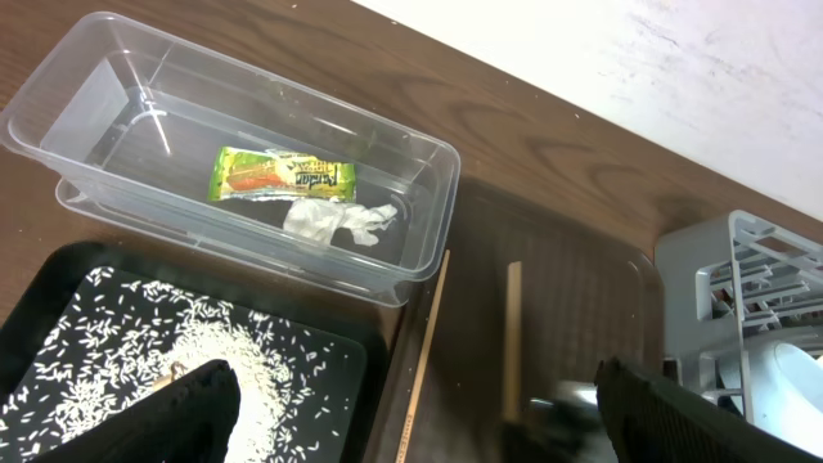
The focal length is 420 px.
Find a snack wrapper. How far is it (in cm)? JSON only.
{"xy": [275, 174], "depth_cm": 40.9}
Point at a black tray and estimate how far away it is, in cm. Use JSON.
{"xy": [79, 257], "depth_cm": 34.4}
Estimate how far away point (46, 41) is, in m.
0.411
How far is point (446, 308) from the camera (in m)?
0.427
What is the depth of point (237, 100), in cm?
38.9
